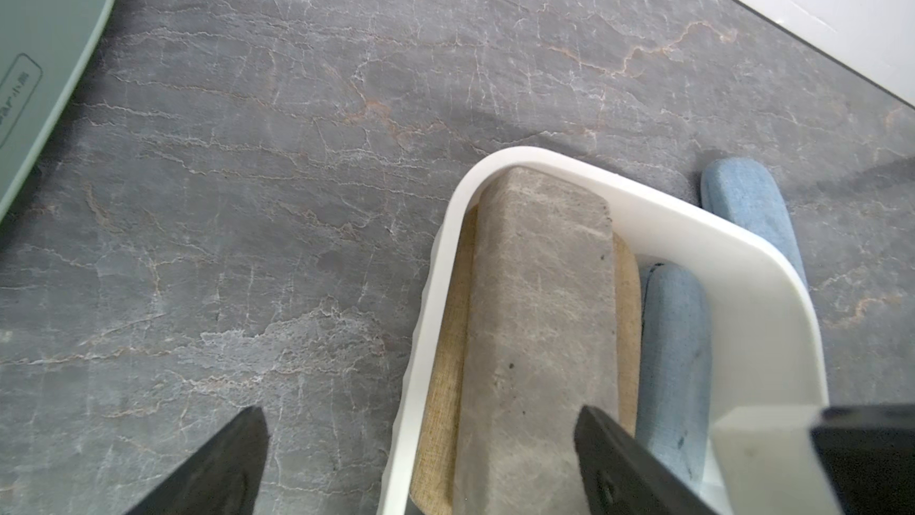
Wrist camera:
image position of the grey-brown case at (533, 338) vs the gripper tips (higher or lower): Higher.
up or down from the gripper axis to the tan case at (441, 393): Down.
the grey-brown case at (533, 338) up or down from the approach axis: Down.
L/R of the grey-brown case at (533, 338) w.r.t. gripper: Right.
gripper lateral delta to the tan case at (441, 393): Right 0.009 m.
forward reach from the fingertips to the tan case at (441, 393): 0.059 m.
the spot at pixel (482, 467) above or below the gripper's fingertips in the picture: Below.
